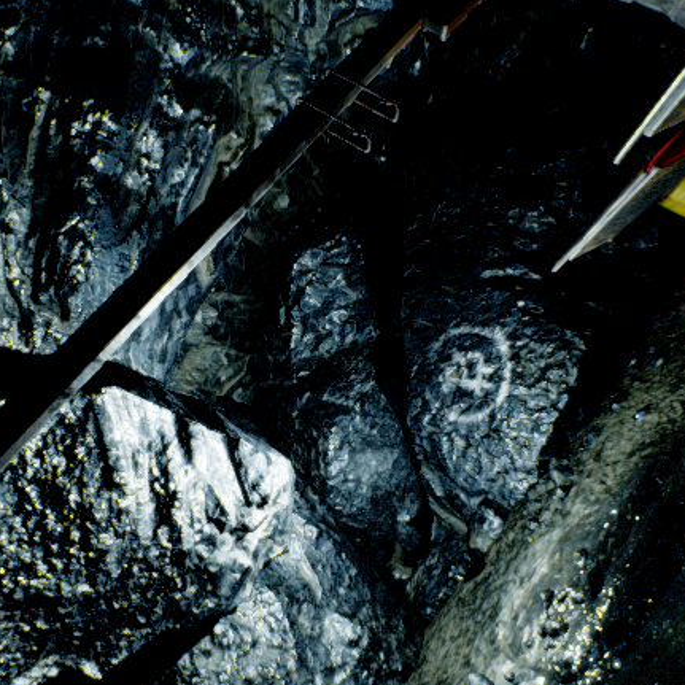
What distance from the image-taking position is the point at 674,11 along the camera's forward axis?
598 centimetres

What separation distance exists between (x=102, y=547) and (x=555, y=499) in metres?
6.17

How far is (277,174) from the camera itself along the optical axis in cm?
338

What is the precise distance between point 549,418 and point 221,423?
5.67 metres

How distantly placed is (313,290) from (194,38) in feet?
18.5

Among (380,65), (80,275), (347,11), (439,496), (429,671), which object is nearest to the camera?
(380,65)

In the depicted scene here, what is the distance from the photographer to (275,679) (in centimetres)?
638

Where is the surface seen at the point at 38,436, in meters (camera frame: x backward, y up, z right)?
(-2.88, -0.57, -1.83)

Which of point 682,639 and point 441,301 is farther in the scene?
point 441,301

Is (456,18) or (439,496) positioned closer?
(456,18)

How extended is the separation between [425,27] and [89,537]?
4323mm

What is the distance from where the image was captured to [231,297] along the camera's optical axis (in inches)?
344

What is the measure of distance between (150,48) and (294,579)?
7.18 metres

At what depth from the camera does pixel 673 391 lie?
6674mm

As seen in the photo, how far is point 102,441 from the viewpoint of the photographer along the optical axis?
3327 mm

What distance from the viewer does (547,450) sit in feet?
28.1

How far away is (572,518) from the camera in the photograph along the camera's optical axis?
21.1 ft

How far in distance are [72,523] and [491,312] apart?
8033 mm

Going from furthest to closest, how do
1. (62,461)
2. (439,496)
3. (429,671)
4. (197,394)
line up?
1. (439,496)
2. (197,394)
3. (429,671)
4. (62,461)

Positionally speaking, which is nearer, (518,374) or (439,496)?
(518,374)

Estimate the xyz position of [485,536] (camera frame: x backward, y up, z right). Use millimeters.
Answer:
(-8587, -3294, 2387)

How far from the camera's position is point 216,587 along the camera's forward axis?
4.58 meters

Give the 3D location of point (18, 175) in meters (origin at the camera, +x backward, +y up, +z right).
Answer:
(-3.58, 1.20, -2.34)
